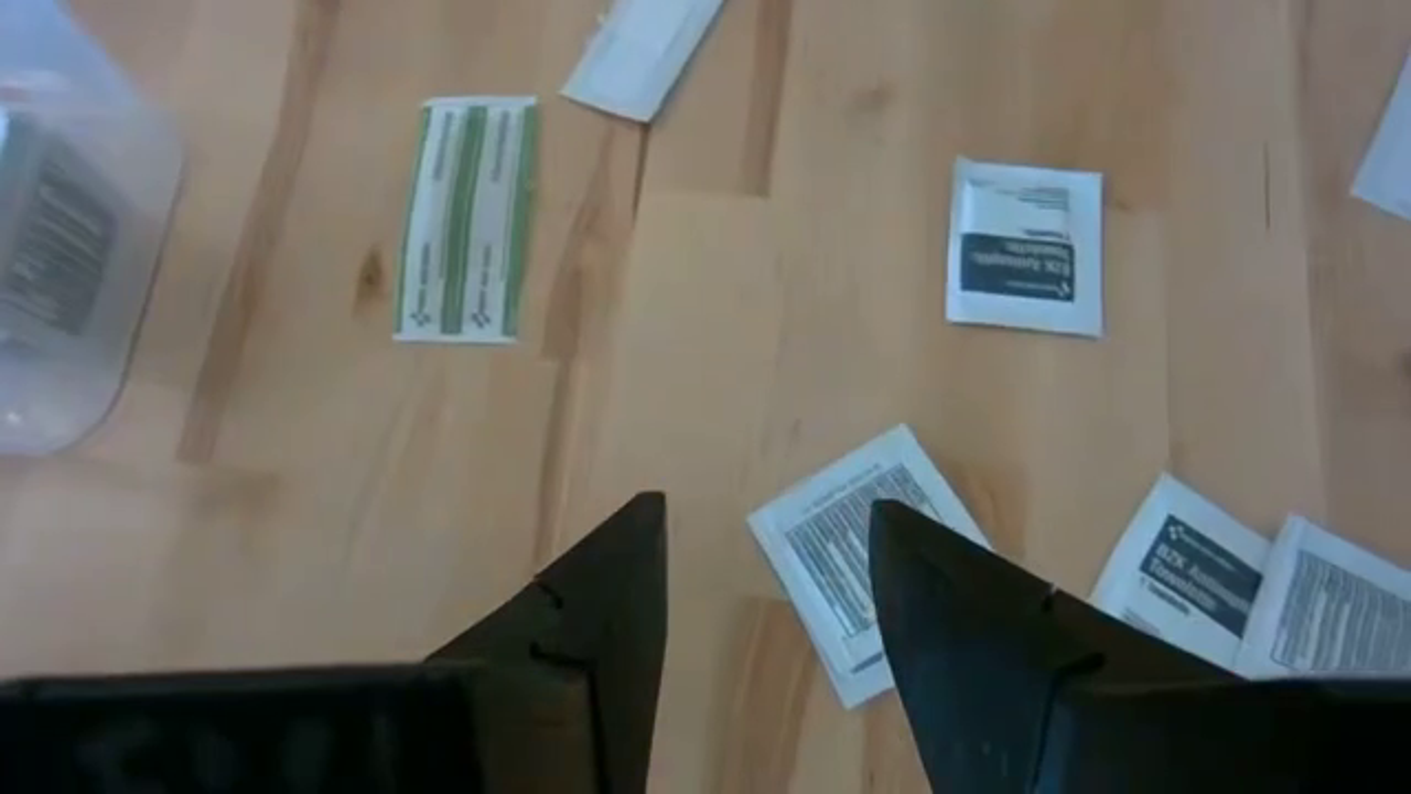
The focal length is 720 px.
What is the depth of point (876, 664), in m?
0.201
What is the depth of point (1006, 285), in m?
0.228
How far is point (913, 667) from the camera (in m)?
0.088
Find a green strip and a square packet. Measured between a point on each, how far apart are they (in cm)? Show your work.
Green strip: pixel (424, 109), depth ≈ 24.8 cm
Square packet: pixel (1026, 210), depth ≈ 23.4 cm
Gap in the image plane ≈ 20.8 cm
Depth gap = 24.8 − 23.4 = 1.4 cm
Distance = √(gap in the image plane² + depth gap²) = √(20.8² + 1.4²) = 20.8 cm
